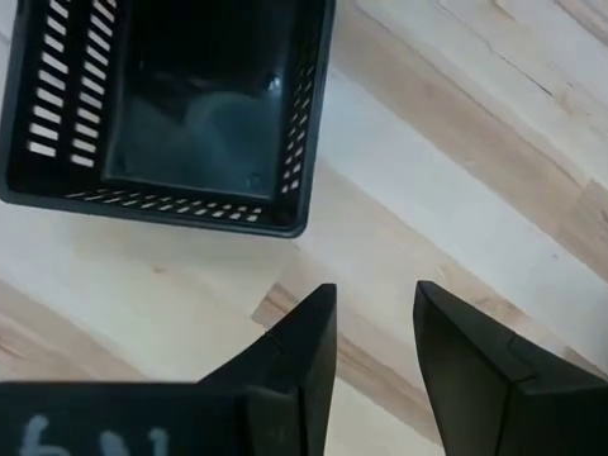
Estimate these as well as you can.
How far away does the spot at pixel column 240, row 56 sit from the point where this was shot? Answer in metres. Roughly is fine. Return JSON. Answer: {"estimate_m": 0.21}
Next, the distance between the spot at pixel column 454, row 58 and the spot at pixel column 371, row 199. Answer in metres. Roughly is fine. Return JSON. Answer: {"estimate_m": 0.09}
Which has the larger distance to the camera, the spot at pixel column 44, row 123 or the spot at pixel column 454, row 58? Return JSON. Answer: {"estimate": "spot at pixel column 454, row 58"}
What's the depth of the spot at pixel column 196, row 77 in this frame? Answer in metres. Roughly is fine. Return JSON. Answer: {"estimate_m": 0.21}
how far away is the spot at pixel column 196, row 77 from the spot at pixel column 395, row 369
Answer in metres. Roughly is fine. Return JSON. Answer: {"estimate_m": 0.18}
